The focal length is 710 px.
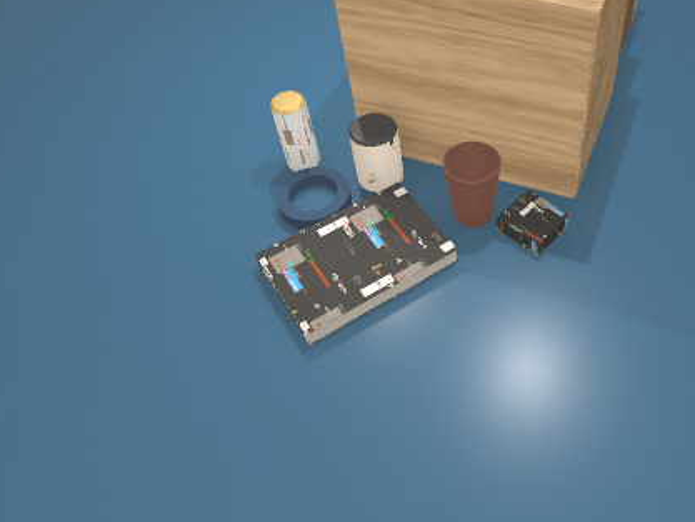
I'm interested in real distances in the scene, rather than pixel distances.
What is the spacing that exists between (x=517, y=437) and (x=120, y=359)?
0.537m

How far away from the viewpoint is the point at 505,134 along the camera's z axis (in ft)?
3.395

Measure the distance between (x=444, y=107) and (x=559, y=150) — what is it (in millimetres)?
185

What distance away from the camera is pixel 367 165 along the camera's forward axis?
1.094 meters

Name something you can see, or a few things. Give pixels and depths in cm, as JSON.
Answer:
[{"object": "cup", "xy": [472, 167], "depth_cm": 105.5}, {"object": "box", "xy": [532, 222], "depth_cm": 102.1}, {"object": "book", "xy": [355, 261], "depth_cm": 103.3}]

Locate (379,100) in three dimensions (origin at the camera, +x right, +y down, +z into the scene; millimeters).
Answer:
(49, -250, 1106)

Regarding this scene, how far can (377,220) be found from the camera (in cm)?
107.1

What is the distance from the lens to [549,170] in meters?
1.052

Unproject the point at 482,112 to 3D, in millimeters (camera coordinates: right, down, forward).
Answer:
(198, -218, 1023)

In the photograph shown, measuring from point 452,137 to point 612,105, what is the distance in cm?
32.4

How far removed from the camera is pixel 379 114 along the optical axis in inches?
43.00

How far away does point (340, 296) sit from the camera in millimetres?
1000

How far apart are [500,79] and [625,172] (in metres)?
0.291

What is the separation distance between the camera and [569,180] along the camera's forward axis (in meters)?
1.049

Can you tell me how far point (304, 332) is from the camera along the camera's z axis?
100.3 cm
